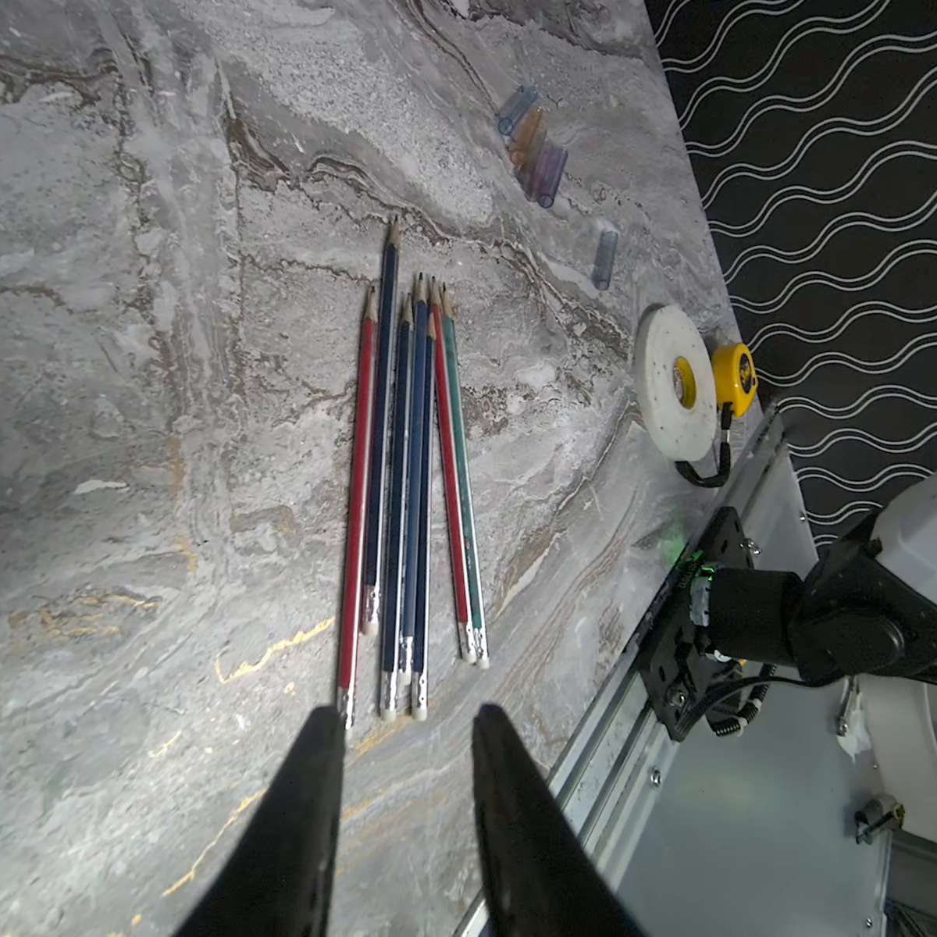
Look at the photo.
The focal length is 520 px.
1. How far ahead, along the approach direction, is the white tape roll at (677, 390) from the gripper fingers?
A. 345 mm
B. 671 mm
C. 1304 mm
A. 345 mm
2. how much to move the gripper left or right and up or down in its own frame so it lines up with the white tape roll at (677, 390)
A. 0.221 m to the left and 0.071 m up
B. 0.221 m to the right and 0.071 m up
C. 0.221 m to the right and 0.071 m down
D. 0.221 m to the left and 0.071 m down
C. 0.221 m to the right and 0.071 m down
